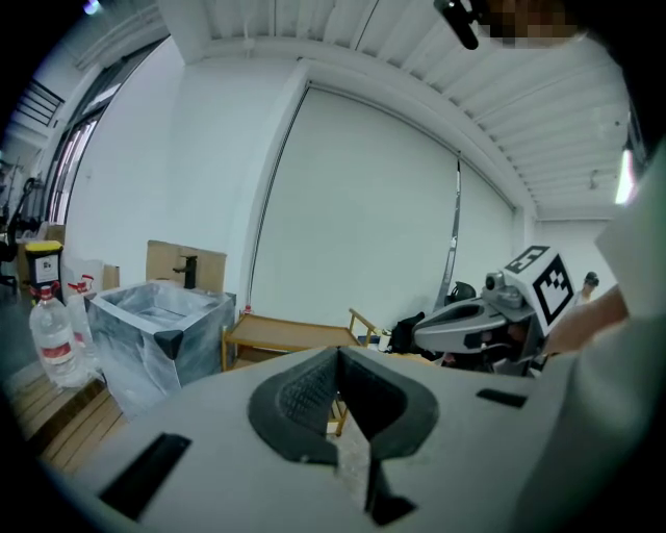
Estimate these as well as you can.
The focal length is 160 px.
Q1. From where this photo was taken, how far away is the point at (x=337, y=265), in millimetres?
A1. 1109 millimetres

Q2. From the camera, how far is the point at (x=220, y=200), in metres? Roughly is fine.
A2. 0.73 metres

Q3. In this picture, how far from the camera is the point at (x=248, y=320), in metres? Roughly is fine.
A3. 0.79 metres

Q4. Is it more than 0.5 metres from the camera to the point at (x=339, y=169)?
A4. yes

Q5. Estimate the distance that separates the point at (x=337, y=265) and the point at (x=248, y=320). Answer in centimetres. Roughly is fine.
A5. 67 centimetres

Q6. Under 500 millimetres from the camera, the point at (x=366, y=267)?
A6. no

